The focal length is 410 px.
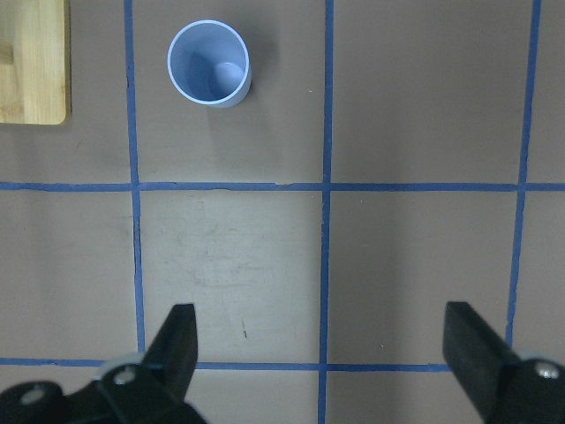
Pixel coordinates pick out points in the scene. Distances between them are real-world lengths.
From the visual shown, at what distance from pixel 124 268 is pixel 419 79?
1.426 ft

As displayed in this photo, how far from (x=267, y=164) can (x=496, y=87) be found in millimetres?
289

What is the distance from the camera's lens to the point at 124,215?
20.53 inches

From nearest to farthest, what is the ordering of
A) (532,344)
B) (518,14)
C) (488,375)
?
1. (488,375)
2. (518,14)
3. (532,344)

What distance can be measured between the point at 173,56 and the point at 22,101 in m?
0.23

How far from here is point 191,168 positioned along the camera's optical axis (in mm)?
511

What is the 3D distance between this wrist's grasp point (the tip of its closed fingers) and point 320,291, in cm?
37.7

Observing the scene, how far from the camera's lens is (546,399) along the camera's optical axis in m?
0.09

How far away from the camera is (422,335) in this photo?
0.54 m

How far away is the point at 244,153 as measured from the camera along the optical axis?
0.51 meters

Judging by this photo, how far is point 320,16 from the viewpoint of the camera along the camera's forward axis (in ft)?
1.58

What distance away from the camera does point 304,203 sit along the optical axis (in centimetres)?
51.4

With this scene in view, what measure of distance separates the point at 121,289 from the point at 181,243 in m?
0.10

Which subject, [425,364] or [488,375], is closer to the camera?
[488,375]

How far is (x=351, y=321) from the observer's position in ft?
1.75

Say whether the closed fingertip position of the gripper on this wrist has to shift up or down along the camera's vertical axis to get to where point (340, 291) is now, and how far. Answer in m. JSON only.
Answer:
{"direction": "down", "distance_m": 0.066}

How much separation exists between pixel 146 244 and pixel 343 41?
347 mm

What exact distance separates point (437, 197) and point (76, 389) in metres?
0.54

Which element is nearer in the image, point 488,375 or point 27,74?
point 488,375

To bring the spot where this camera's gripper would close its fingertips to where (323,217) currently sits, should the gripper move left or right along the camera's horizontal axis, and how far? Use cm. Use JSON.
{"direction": "right", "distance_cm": 3.1}

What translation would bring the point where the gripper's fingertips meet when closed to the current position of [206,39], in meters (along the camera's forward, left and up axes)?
(0.271, 0.098, 0.217)

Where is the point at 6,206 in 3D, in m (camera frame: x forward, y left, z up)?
(0.523, 0.360, 0.005)

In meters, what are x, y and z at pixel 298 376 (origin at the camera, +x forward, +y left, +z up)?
(0.547, -0.012, -0.220)

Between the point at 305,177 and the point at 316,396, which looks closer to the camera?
the point at 305,177

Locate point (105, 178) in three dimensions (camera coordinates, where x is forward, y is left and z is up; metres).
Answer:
(0.515, 0.230, 0.039)

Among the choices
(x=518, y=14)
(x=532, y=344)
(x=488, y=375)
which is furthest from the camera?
(x=532, y=344)

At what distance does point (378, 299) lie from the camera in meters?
0.53
